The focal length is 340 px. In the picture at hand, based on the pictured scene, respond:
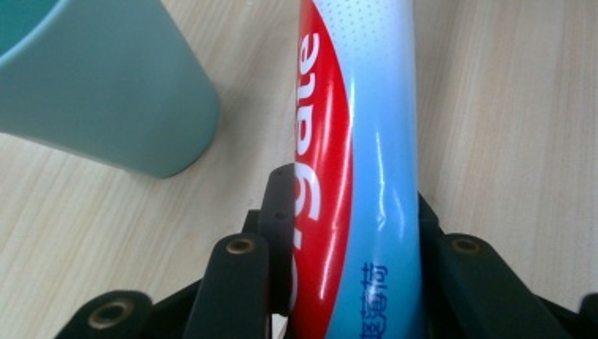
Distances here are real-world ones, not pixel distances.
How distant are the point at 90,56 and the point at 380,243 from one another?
10.2cm

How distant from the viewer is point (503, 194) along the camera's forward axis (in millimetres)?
150

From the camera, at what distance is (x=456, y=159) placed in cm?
15.9

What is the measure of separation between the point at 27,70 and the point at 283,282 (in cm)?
8.9

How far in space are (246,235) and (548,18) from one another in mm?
191

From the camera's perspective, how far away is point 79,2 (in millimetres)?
96

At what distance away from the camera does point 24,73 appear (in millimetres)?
94

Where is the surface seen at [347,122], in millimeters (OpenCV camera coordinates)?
(10, -10, 74)

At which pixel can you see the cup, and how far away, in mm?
[86, 75], 108 mm

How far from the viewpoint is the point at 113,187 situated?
0.641 ft

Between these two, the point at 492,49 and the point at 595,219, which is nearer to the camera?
the point at 595,219

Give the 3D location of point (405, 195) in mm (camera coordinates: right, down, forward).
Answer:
(23, 6, 73)

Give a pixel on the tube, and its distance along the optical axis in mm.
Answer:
(363,138), 74 mm

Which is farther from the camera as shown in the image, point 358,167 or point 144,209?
point 144,209

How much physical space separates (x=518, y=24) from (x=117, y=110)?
19.3 cm

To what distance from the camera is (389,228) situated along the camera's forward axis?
0.07 meters

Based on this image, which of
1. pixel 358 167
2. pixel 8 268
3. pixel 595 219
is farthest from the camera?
pixel 8 268

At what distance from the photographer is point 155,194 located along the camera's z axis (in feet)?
0.62

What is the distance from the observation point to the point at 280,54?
0.659 feet
